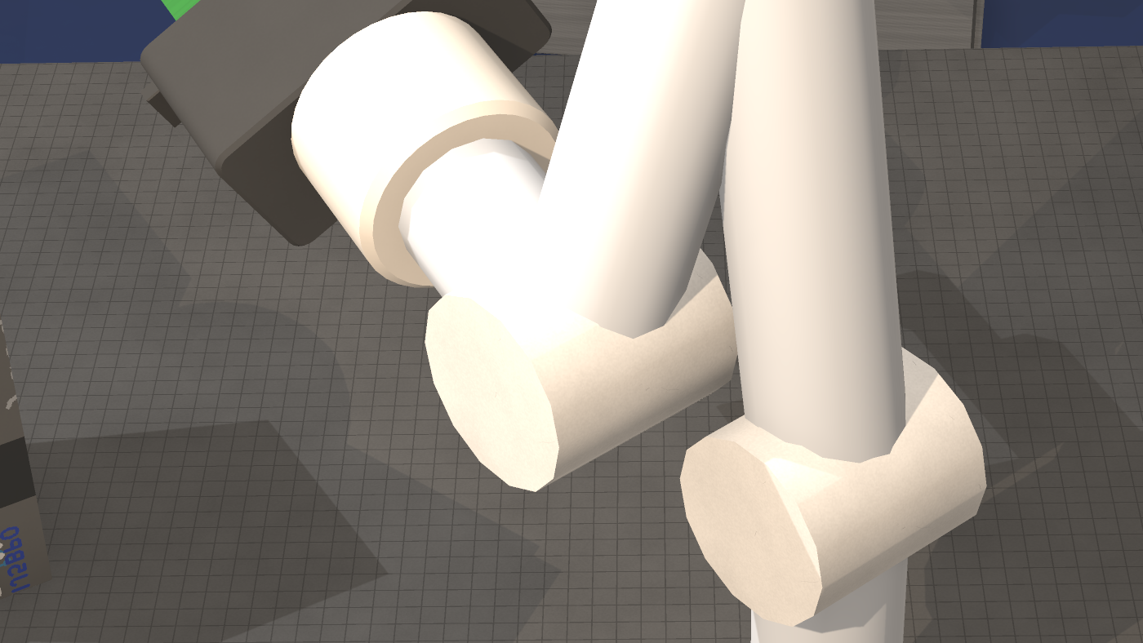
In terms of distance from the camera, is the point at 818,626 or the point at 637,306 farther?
the point at 818,626

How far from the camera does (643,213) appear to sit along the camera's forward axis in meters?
0.748

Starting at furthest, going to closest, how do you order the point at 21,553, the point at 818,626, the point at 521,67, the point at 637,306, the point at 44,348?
the point at 521,67 → the point at 44,348 → the point at 21,553 → the point at 818,626 → the point at 637,306

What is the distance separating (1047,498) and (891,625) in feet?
0.770

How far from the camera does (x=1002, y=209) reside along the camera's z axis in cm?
120.1

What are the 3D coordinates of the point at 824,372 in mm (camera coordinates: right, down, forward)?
(70, 14, 773)

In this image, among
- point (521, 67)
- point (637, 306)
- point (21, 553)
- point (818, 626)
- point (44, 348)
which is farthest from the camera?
point (521, 67)

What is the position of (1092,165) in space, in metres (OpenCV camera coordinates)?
(0.229, -0.069, 1.226)

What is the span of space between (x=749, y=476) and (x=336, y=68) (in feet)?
0.584

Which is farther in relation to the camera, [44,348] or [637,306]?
[44,348]

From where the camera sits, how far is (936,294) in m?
1.155

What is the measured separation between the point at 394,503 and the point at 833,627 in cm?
27.9

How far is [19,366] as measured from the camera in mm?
1135

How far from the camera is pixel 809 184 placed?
74.3 centimetres

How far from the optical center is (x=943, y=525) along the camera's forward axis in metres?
0.814

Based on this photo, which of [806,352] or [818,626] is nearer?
[806,352]

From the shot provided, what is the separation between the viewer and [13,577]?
1023 mm

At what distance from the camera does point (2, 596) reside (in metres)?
1.025

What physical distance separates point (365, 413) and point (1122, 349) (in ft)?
1.001

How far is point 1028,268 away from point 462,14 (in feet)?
1.258

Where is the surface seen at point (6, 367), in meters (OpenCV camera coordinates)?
(-0.197, 0.016, 0.970)

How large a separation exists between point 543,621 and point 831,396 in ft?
0.855

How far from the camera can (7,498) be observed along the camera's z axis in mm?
1002
